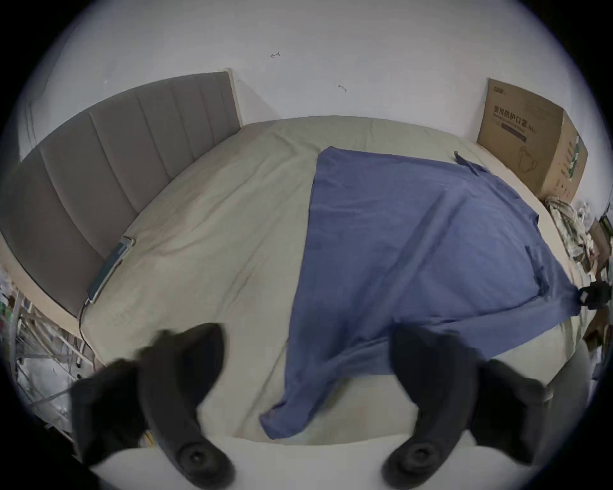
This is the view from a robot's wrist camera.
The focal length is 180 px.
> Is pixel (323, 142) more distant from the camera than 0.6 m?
No
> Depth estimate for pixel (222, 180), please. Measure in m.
0.374 m
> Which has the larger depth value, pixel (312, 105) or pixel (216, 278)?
Pixel (312, 105)
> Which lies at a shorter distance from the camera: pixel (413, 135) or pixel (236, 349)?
Pixel (236, 349)
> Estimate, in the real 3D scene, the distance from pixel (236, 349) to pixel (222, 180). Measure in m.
0.361 m
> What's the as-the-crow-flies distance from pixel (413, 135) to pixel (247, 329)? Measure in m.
0.832 m
